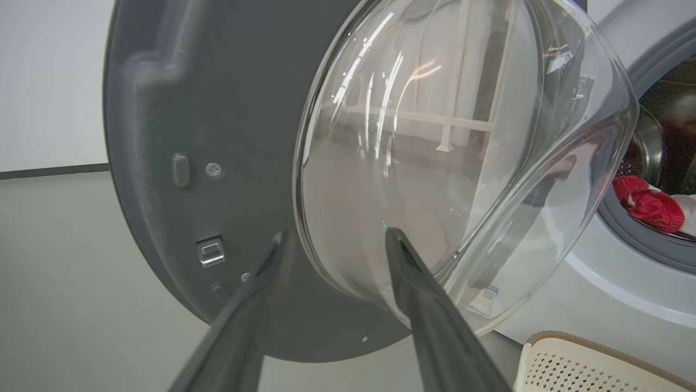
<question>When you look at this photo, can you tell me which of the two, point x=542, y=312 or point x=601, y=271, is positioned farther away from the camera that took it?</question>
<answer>point x=542, y=312</answer>
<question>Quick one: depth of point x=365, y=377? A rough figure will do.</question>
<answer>roughly 50 centimeters</answer>
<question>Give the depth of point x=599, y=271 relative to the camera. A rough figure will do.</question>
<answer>roughly 39 centimeters</answer>
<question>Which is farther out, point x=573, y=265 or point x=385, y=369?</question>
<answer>point x=385, y=369</answer>
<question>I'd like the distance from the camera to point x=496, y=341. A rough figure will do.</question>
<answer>roughly 54 centimeters</answer>
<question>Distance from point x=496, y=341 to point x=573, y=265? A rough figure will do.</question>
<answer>roughly 24 centimeters</answer>
